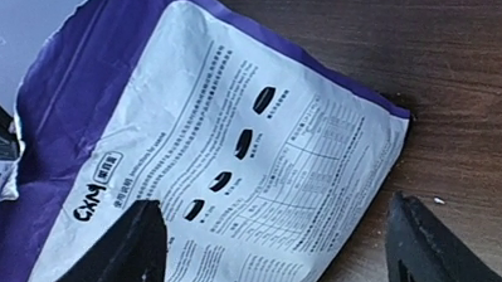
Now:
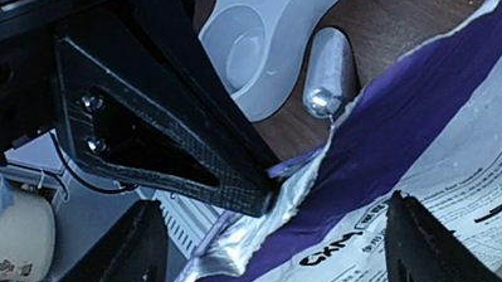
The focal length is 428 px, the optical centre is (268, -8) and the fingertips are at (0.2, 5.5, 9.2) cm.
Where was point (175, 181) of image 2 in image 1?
out of view
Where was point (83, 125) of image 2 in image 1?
out of view
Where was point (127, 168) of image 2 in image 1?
out of view
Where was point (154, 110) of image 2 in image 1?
out of view
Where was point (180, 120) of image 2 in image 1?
out of view
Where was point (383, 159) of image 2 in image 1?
[79, 121]
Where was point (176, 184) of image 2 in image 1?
out of view
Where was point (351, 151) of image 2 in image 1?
[46, 112]
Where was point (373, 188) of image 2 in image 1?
[83, 143]
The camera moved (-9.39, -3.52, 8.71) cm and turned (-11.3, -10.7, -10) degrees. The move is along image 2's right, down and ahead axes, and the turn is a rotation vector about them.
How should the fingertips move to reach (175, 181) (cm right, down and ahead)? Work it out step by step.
Same point in image 1: out of view, so can't triangulate
Estimated depth: about 12.8 cm
Right of the camera: about -3.0 cm
Down from the camera: about 6.2 cm
Offset = (right, down, depth) - fingertips = (-3.0, 6.2, 12.8) - (0.2, 5.5, 9.2) = (-3.2, 0.7, 3.6) cm
Between the fingers? no
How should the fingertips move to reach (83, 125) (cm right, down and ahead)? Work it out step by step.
Same point in image 1: out of view, so can't triangulate
Estimated depth: about 13.3 cm
Right of the camera: about -6.3 cm
Down from the camera: about 4.5 cm
Offset = (right, down, depth) - fingertips = (-6.3, 4.5, 13.3) - (0.2, 5.5, 9.2) = (-6.5, -1.0, 4.1) cm
Between the fingers? no
